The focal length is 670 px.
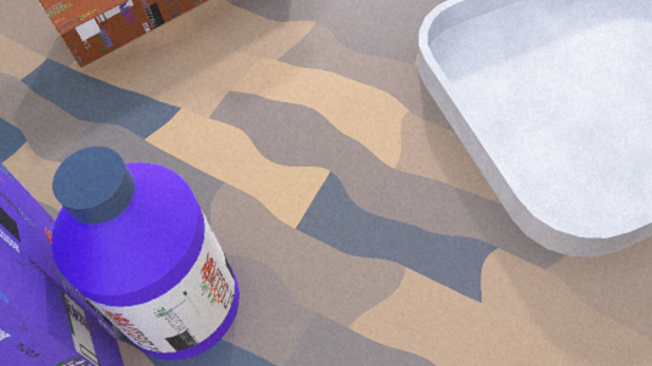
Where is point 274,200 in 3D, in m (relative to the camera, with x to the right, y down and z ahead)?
(-0.033, 0.011, 0.421)

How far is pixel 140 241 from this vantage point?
28.5 centimetres

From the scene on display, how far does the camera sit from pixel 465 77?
45.4 centimetres

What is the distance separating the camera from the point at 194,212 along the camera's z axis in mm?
306

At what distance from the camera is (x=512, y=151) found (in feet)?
1.380

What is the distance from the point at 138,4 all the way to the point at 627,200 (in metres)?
0.357

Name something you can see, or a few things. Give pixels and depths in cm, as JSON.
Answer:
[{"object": "bottle", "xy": [142, 253], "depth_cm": 28.7}]

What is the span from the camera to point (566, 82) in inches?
17.50

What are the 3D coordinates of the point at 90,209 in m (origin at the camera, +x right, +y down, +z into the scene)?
(-0.093, 0.010, 0.265)

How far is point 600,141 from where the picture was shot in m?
0.419

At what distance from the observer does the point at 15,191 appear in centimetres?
31.4

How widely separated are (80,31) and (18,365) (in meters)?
0.266

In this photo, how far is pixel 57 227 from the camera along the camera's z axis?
0.300 m
